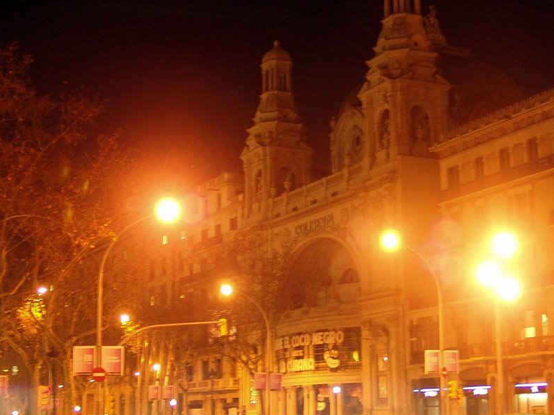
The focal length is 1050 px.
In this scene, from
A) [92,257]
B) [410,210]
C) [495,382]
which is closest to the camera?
[92,257]

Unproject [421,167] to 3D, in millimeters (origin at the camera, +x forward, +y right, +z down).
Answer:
(70595, 9727, -2661)

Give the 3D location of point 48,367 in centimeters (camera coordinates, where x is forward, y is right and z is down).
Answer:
(5762, -1252, 879)

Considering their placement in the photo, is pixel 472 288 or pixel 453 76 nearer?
pixel 472 288

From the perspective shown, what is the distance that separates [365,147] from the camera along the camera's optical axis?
7342 cm

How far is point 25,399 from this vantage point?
77.0 m

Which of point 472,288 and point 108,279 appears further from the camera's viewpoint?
point 472,288

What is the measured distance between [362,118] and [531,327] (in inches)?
1000

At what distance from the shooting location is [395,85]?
232ft

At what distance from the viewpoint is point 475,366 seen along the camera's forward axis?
6155cm

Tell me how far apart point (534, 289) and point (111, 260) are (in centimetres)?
2291

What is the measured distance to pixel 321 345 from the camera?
7751 cm

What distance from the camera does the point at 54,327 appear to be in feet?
174

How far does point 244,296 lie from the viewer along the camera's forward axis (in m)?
66.0

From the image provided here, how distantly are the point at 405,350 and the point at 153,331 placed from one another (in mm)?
18779

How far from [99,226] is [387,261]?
122ft

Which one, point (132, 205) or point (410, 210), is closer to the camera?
point (132, 205)

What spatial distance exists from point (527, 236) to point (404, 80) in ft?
55.5

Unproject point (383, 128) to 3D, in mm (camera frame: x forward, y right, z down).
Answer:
(72558, 7375, -5438)

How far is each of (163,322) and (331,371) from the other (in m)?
13.4

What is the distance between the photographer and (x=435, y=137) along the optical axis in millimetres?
71130

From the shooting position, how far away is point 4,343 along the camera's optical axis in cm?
6746

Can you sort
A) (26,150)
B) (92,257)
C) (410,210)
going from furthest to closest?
(410,210)
(92,257)
(26,150)
